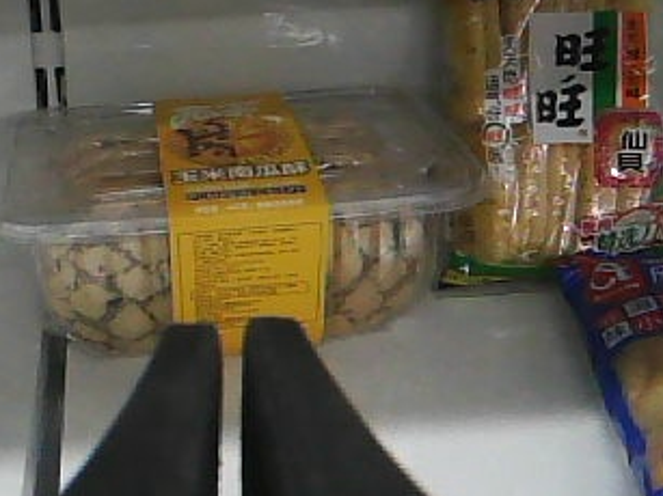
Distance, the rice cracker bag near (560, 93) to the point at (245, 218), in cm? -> 19.7 cm
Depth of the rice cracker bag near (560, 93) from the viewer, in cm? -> 56.7 cm
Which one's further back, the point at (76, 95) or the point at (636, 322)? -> The point at (76, 95)
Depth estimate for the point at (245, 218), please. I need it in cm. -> 47.0 cm
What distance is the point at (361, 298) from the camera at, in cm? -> 52.0 cm
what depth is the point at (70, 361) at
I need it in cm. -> 52.3 cm
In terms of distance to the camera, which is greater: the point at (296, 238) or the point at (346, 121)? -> The point at (346, 121)
